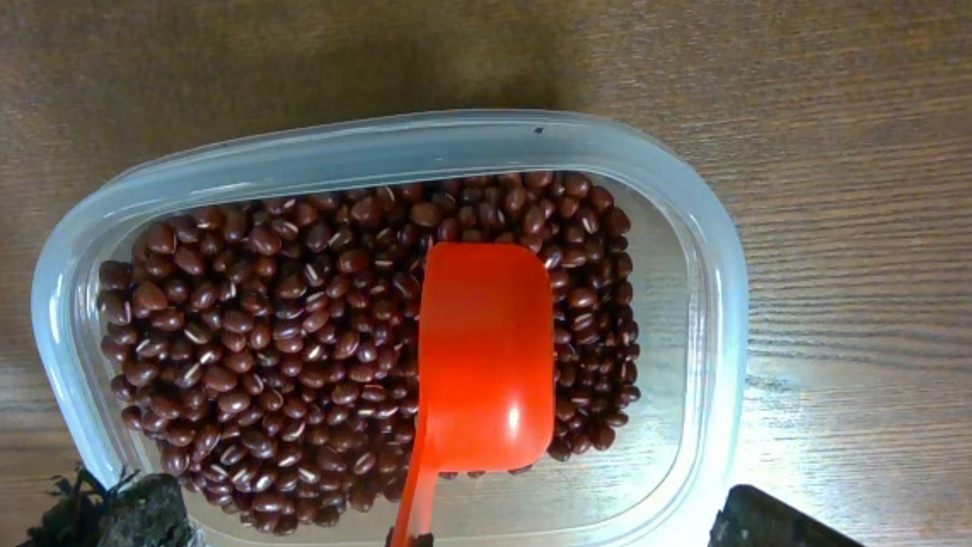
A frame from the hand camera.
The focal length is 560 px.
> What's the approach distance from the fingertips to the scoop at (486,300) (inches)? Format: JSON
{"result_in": 1.6}
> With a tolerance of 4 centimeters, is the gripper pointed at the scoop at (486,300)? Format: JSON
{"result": true}
